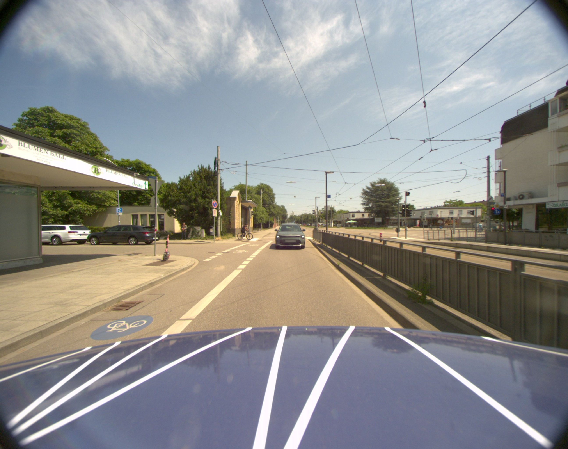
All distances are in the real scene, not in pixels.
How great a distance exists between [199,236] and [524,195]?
101 feet

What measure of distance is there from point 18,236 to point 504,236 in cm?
2285

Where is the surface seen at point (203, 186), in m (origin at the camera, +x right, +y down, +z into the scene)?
(-7.64, -3.72, 18.58)

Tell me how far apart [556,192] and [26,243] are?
31777 mm

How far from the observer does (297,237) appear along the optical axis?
1242 cm

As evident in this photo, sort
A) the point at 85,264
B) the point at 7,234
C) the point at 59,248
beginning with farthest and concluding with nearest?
the point at 59,248, the point at 85,264, the point at 7,234

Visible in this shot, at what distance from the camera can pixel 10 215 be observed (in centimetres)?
618

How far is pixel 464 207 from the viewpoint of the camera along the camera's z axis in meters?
65.8

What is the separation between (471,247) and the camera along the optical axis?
12281mm

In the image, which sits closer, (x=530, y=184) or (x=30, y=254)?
(x=30, y=254)

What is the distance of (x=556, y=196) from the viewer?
52.2 ft

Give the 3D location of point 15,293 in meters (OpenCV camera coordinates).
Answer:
(-6.27, 1.56, 4.63)

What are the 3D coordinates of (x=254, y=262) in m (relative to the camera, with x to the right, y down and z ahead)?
(-1.35, 1.55, 8.68)

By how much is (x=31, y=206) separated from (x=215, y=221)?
12043 mm

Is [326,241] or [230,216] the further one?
[230,216]

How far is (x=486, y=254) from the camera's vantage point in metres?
9.87

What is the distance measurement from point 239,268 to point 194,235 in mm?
12427

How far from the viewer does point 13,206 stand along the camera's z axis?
20.5ft

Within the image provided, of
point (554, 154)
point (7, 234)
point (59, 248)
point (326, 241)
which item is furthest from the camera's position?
point (554, 154)

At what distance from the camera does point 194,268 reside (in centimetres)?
797

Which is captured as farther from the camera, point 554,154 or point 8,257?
point 554,154

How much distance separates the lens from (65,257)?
370 inches

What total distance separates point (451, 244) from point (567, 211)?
491 inches
